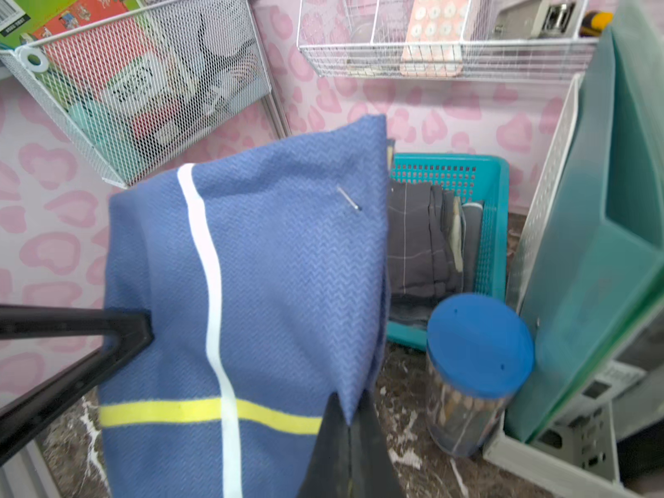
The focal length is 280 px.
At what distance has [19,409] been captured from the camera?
0.352 feet

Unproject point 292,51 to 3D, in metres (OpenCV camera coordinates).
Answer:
(-0.086, -0.409, 0.625)

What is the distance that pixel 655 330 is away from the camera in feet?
0.550

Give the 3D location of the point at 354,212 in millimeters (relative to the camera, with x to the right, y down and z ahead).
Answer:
(8, -12, 96)

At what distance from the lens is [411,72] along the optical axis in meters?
0.380

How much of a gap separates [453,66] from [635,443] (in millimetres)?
392

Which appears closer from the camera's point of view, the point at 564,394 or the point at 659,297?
the point at 659,297

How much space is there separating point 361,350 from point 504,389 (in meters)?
0.135

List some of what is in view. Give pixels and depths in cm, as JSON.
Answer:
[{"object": "pillowcase", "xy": [270, 280], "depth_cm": 11.6}, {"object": "blue-lidded jar", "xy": [480, 345], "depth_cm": 18.5}, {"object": "basket", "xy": [496, 215], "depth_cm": 39.4}]

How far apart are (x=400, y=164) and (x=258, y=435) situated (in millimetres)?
515

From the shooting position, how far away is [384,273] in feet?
0.303

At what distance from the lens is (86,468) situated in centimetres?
40.3

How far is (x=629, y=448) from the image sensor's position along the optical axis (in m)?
0.211

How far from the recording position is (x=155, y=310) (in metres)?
0.138

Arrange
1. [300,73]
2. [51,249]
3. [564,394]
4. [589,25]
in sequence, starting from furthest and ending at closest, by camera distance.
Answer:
1. [300,73]
2. [51,249]
3. [589,25]
4. [564,394]

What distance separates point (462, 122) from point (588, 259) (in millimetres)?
483

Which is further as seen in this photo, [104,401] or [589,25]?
[589,25]

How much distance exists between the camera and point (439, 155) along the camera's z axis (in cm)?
52.0
